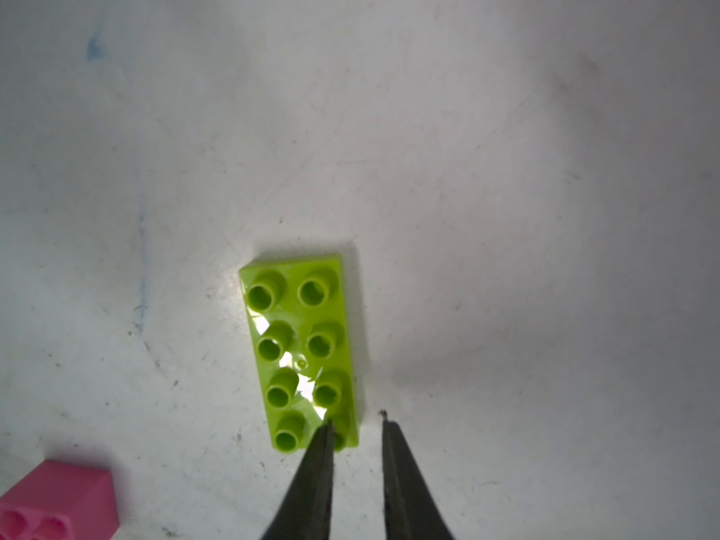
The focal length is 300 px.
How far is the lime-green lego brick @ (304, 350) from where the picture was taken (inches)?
about 3.8 in
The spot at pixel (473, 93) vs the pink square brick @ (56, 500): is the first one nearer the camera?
yes
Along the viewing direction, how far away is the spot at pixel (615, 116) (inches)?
about 3.4 in
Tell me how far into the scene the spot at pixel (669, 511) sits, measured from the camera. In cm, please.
about 11.6 cm
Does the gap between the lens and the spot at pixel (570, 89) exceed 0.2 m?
no
